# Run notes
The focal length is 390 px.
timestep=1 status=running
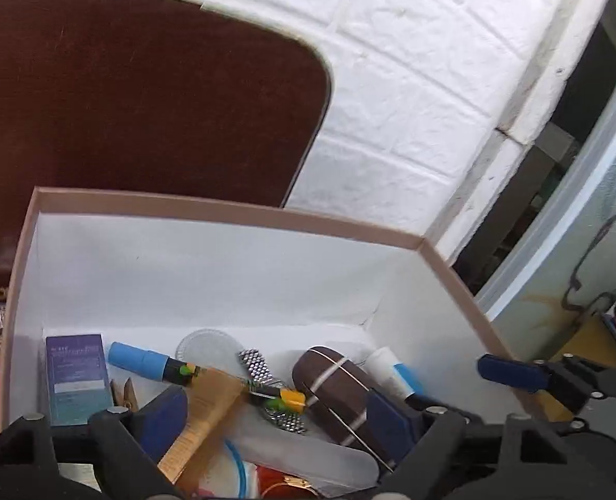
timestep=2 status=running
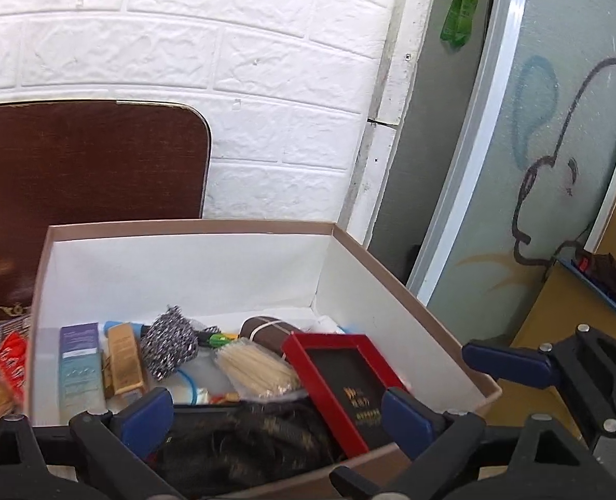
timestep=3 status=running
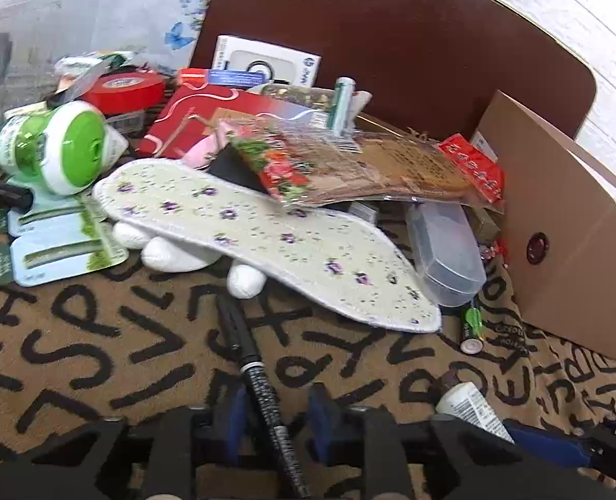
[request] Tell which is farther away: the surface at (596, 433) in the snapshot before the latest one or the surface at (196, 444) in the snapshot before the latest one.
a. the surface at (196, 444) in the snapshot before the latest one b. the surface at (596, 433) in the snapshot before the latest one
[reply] a. the surface at (196, 444) in the snapshot before the latest one
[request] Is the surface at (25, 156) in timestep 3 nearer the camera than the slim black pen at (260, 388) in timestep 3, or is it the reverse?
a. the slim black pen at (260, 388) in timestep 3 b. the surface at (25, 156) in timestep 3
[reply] a. the slim black pen at (260, 388) in timestep 3
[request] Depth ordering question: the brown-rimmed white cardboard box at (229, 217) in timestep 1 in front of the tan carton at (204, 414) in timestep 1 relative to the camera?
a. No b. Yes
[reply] a. No
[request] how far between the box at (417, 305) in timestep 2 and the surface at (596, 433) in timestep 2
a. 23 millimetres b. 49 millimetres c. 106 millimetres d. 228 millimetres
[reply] d. 228 millimetres
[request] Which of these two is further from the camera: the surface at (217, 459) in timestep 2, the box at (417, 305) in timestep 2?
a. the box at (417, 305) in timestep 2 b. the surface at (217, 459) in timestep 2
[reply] a. the box at (417, 305) in timestep 2
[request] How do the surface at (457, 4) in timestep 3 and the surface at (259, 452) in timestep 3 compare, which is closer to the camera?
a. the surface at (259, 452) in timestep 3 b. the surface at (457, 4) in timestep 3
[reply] a. the surface at (259, 452) in timestep 3
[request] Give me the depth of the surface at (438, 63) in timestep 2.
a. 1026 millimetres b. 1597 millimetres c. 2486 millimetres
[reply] b. 1597 millimetres
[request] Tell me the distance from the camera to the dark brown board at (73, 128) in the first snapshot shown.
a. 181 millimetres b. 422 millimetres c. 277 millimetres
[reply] a. 181 millimetres
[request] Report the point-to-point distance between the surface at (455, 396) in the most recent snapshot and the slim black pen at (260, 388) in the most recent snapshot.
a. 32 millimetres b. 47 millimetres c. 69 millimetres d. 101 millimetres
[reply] d. 101 millimetres
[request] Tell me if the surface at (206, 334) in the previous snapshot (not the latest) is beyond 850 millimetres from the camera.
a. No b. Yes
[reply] a. No
